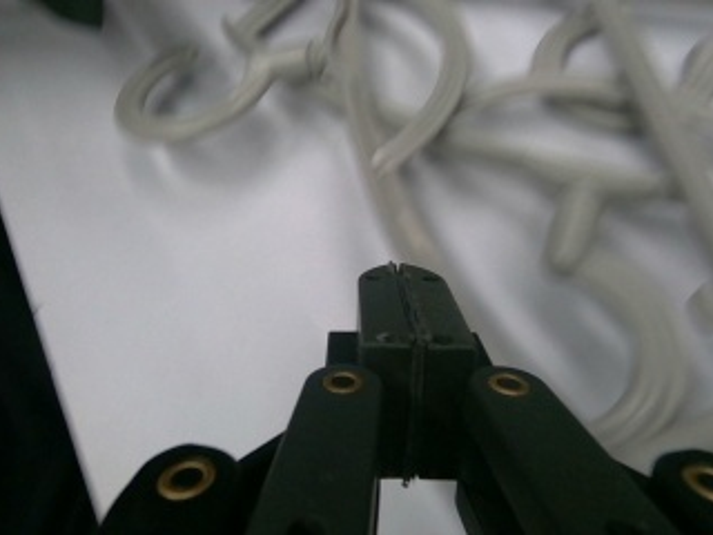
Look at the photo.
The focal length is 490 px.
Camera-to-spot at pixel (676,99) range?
~17.3 centimeters

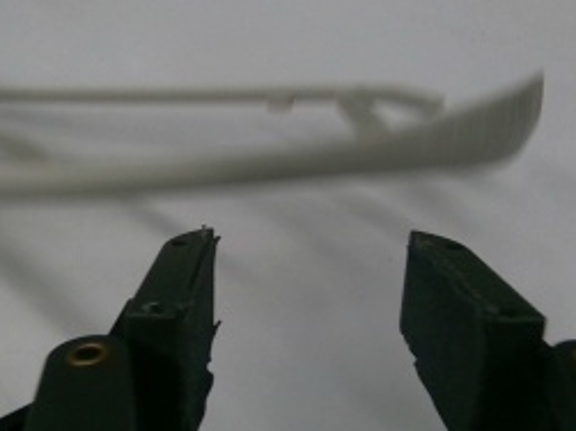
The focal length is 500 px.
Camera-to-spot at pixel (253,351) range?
~19.0 centimeters

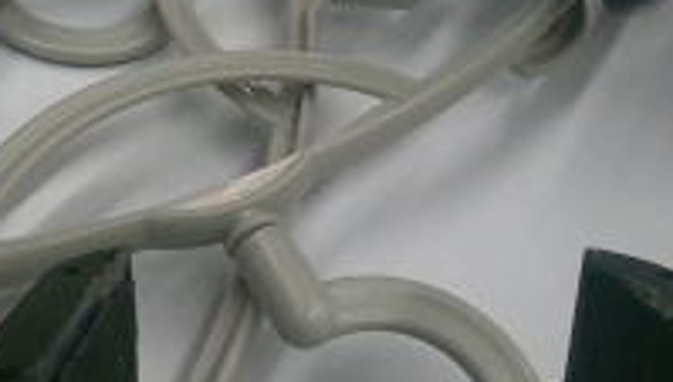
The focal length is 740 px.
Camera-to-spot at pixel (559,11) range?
~23.1 centimeters

